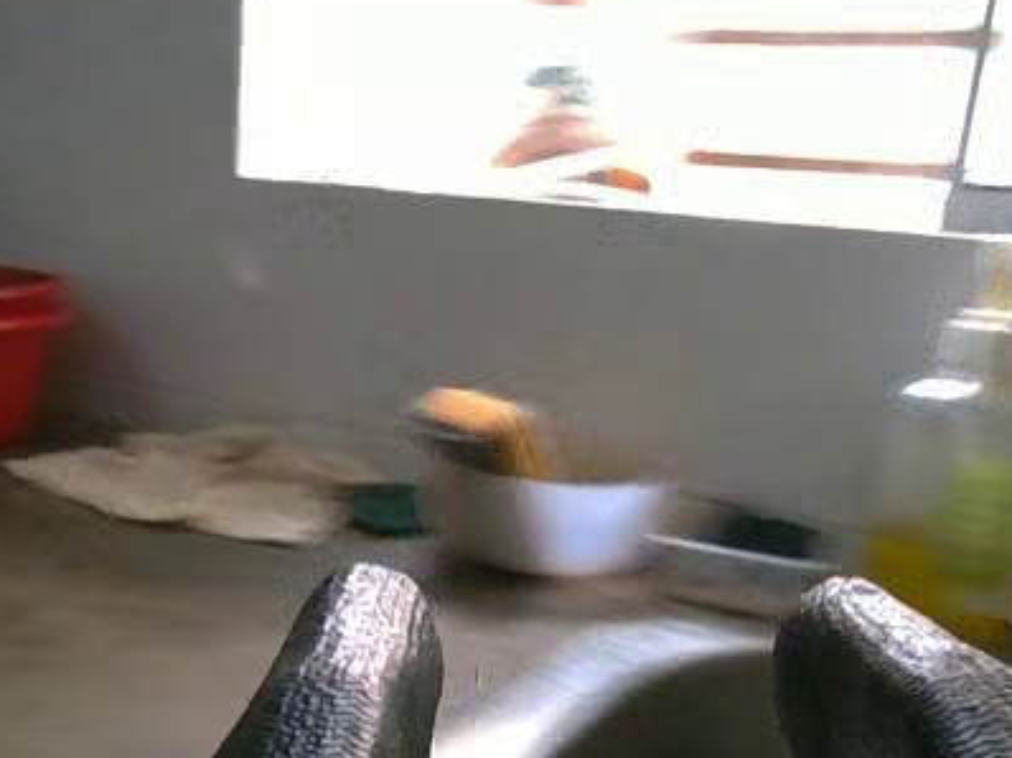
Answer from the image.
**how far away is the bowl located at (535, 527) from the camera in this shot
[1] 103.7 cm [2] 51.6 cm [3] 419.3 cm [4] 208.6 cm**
[2]

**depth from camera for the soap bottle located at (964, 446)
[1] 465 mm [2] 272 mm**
[1]

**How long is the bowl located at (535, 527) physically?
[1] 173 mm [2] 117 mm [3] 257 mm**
[2]

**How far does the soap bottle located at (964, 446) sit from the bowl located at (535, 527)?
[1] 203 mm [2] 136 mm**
[1]

